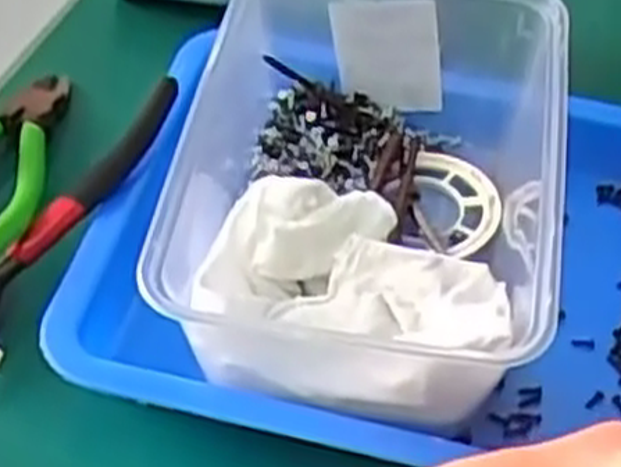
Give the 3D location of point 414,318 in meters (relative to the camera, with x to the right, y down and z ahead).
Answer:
(0.032, 0.026, 0.331)

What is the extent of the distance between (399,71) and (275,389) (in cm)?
15.1

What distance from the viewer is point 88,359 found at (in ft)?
1.05

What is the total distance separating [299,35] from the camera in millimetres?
418

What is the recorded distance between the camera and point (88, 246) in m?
0.35

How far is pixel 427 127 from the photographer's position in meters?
0.42

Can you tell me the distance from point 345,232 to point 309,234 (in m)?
0.01

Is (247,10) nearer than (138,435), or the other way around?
(138,435)

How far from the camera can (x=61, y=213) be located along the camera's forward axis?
1.166 feet

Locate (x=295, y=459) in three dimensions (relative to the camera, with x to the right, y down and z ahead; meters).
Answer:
(-0.005, 0.066, 0.314)

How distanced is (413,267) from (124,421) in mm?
101

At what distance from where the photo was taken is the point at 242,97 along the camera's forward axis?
0.41 metres

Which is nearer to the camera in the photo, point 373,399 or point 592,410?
point 373,399

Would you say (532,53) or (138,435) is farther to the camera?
(532,53)

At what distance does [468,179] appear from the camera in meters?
0.40

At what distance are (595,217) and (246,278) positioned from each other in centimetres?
14.7

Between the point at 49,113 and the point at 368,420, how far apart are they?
184 mm

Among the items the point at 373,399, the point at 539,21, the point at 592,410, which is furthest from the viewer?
the point at 539,21

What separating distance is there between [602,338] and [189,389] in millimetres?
144

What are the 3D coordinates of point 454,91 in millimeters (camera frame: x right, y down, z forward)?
(54, -53, 414)

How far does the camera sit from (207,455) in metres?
0.32

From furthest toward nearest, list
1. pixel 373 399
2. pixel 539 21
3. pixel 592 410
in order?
pixel 539 21
pixel 592 410
pixel 373 399

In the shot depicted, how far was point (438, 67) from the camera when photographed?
16.23 inches
